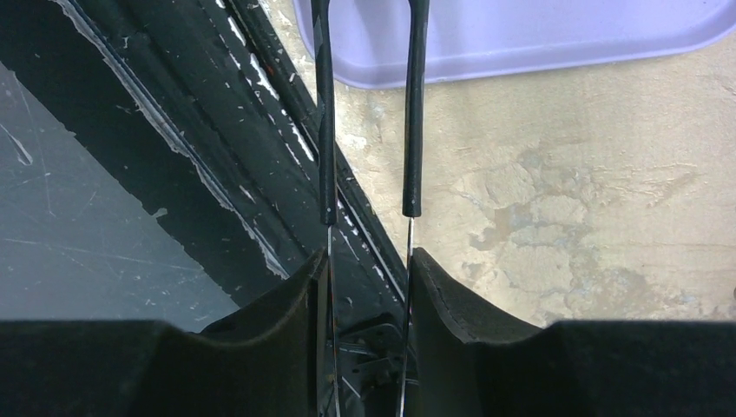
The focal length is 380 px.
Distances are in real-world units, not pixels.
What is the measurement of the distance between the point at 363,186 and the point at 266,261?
3.45 inches

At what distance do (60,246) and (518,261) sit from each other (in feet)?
1.048

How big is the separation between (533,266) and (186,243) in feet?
0.827

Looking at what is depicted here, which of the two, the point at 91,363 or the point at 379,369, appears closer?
the point at 91,363

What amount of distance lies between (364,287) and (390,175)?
0.321 feet

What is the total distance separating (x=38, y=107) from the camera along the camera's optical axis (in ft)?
0.630

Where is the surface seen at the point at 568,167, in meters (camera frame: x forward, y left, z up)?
(0.239, -0.123, 0.030)

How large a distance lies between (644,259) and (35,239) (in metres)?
0.434

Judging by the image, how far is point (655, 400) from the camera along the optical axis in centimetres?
3.0

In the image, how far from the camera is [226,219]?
24.0 cm

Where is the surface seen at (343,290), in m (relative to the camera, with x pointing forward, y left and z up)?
(0.290, 0.024, -0.058)

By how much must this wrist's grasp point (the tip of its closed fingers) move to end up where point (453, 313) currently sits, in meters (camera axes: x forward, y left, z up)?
(-0.068, -0.019, -0.006)

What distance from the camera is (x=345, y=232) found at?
0.845 feet

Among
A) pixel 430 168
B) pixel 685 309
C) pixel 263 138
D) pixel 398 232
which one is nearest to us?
pixel 263 138

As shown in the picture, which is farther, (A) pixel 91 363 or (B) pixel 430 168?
(B) pixel 430 168

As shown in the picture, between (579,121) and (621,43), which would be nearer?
(621,43)

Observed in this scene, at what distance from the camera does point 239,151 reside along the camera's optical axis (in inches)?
8.57

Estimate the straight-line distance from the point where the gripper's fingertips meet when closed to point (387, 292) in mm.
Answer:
153

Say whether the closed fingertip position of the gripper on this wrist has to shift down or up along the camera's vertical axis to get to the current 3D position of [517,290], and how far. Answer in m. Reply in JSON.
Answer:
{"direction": "down", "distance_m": 0.047}

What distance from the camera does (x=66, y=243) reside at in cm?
24.4

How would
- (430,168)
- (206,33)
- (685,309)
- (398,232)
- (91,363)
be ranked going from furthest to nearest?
(685,309) > (398,232) > (430,168) > (206,33) > (91,363)

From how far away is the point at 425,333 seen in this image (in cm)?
9.2

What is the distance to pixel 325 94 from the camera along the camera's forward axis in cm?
12.7

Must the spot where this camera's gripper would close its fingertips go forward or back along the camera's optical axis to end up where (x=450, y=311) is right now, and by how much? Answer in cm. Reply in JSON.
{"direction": "back", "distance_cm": 6.7}

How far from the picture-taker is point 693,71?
0.206m

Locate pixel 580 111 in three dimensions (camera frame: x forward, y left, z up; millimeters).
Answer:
(217, -119, 60)

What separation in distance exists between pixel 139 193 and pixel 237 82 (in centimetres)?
9.4
